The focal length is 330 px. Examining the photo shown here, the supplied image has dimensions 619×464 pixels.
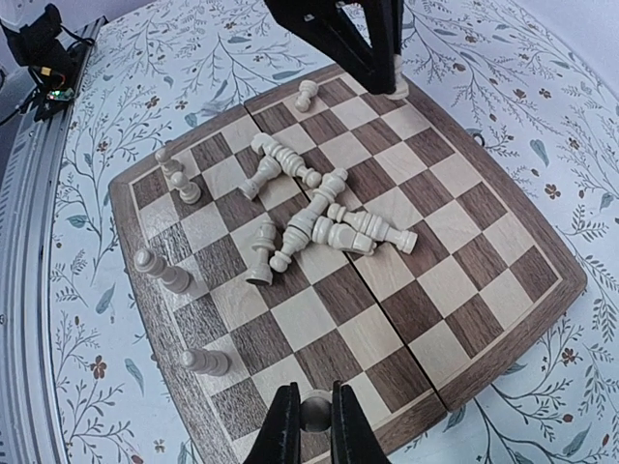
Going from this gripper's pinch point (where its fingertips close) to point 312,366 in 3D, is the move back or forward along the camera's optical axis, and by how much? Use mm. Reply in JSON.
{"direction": "forward", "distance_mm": 87}

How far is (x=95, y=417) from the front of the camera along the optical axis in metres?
0.19

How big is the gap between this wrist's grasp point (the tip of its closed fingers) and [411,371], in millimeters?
102

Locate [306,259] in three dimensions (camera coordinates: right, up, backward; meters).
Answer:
(-0.003, -0.019, -0.208)

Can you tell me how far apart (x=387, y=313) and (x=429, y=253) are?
48 mm

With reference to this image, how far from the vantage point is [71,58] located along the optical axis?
0.39 meters

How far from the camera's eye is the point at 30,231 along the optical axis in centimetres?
27.7

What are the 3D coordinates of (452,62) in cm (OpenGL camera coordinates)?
(15.9, 18.9, -31.6)

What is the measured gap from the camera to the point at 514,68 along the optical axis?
309mm

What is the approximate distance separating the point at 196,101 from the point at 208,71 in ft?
0.18

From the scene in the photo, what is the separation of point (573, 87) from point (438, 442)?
1.359 feet

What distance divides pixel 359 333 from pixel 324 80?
21.7 centimetres

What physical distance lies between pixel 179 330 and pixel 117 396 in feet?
0.29

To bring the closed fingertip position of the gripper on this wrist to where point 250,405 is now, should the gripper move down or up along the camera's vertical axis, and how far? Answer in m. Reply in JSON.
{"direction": "down", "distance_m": 0.051}

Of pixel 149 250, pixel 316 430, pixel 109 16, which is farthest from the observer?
pixel 109 16

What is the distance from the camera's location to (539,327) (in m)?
0.17

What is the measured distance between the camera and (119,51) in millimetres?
408

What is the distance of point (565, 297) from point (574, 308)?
3.7 centimetres

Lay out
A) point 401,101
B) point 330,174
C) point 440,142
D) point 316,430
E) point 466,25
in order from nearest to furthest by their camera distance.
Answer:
1. point 316,430
2. point 330,174
3. point 440,142
4. point 401,101
5. point 466,25

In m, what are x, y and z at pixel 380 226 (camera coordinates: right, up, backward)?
(0.042, 0.002, -0.197)

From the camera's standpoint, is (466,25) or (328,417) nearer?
(328,417)

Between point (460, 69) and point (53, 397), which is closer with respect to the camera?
point (53, 397)

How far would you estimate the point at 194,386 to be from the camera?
18.0 centimetres

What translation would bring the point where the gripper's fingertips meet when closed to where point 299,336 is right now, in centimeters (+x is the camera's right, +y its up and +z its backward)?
(-0.8, -1.1, -9.5)

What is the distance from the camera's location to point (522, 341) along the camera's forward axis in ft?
0.56

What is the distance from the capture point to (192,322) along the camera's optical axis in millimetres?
198

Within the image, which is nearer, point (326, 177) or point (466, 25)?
point (326, 177)
